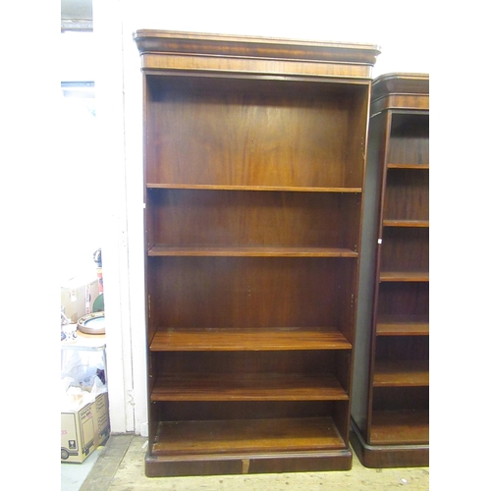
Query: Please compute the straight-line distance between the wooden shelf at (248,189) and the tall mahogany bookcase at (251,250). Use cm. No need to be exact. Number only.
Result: 31
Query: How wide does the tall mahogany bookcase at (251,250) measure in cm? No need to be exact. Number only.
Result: 111
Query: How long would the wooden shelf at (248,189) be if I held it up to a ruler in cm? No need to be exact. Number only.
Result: 102
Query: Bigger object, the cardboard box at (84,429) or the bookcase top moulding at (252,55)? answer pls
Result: bookcase top moulding
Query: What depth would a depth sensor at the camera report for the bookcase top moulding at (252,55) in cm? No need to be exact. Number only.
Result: 180
